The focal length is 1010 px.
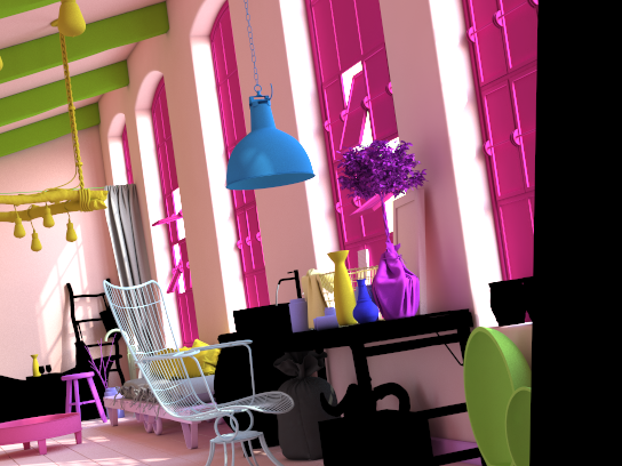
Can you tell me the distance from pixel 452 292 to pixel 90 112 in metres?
9.36

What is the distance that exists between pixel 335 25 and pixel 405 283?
2.45 metres

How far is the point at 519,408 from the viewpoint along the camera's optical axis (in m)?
4.41

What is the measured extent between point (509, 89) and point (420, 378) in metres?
1.75

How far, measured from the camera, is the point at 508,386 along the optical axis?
481 cm

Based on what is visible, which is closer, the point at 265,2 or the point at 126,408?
the point at 265,2

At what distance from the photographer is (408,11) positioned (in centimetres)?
549

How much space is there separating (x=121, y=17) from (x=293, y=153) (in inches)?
186

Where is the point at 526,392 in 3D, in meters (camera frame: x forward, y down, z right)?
(4.36, 0.69, 0.93)

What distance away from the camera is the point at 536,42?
4815mm

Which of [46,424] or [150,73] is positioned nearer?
[46,424]

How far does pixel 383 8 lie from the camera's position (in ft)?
18.9

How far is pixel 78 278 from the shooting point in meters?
13.6

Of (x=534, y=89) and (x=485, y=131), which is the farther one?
(x=485, y=131)

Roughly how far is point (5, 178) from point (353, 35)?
8.00 meters

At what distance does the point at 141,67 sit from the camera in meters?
11.3

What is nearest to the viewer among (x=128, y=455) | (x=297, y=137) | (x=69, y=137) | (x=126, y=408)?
(x=297, y=137)

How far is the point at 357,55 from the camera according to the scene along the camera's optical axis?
262 inches

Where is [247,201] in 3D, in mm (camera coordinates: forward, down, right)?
(8994, -276, -561)

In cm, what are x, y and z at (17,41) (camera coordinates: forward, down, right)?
(938, -175, -268)

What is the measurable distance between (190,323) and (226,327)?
216 cm

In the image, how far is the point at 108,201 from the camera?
12.0 meters

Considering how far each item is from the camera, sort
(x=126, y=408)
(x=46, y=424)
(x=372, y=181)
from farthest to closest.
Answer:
1. (x=126, y=408)
2. (x=46, y=424)
3. (x=372, y=181)
